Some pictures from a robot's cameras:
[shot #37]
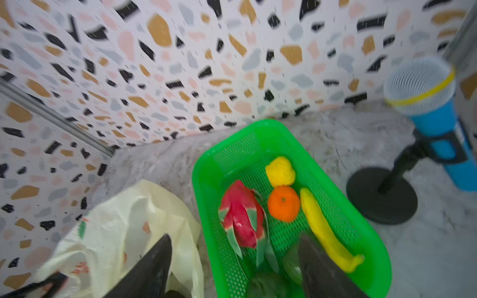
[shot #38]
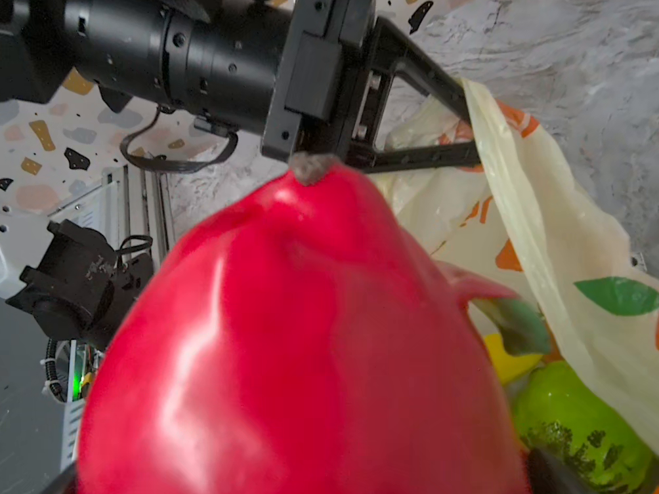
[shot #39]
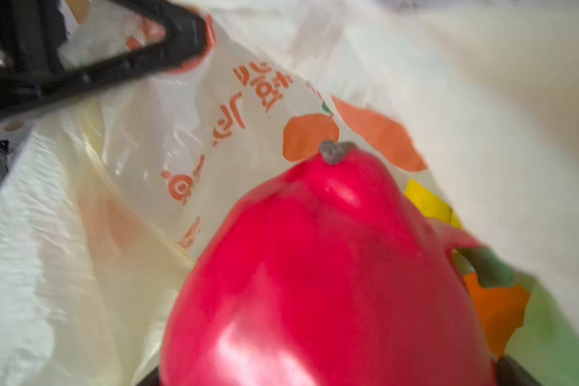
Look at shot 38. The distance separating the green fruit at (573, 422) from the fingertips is 22cm.
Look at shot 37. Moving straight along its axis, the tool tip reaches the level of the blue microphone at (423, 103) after 11cm.
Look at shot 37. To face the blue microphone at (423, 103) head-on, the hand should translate 19cm to the right and 5cm up.
